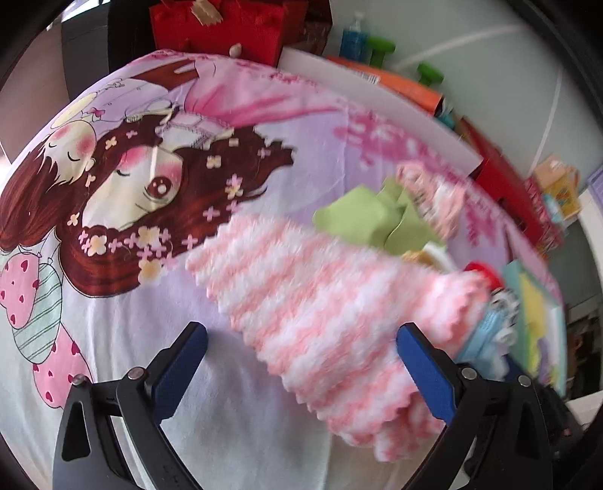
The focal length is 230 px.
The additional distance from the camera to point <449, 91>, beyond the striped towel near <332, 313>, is 12.1 inches.
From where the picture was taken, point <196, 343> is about 3.9 inches away.
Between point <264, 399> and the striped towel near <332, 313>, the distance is 2.4 inches.
